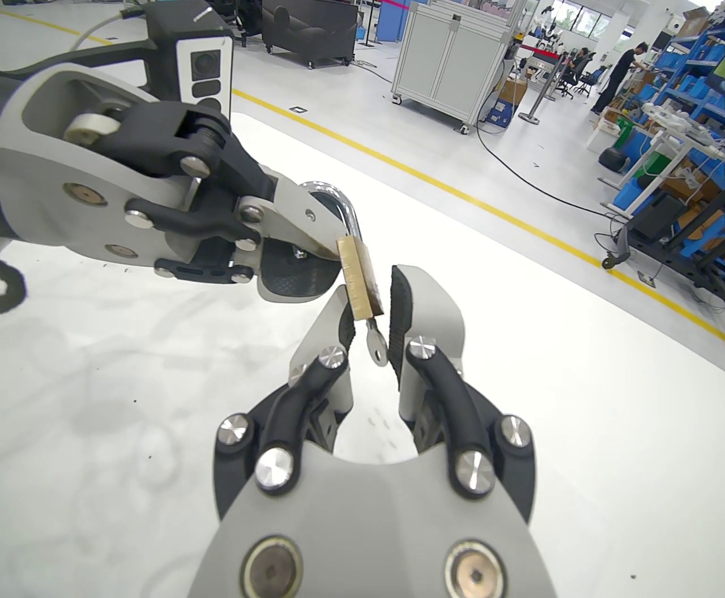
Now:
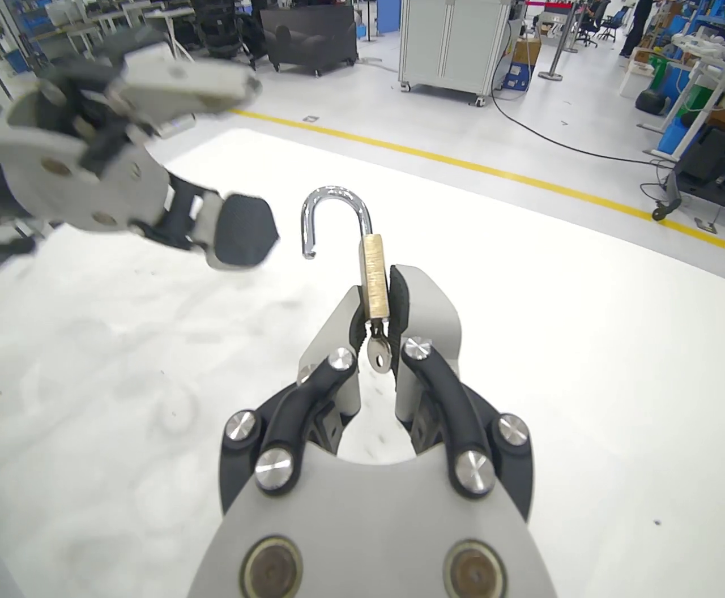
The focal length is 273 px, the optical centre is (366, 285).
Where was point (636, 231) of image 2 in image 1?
[587, 275]
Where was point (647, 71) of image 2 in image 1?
[614, 130]
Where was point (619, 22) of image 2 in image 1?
[595, 80]
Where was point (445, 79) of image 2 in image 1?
[435, 101]
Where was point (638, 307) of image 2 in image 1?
[626, 371]
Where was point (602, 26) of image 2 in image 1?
[580, 80]
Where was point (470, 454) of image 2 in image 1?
on the gripper
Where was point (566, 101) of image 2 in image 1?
[539, 144]
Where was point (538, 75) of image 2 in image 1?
[518, 115]
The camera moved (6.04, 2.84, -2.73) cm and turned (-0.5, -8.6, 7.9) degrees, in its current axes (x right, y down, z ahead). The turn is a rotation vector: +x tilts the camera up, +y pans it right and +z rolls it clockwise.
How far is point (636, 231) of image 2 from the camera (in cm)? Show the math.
Same point in image 1: (587, 275)
Lens distortion: too large to triangulate
Depth by eye ≈ 137.9 cm
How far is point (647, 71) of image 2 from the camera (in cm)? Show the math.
Same point in image 1: (614, 130)
Lens distortion: too large to triangulate
Depth by eye ≈ 264.8 cm
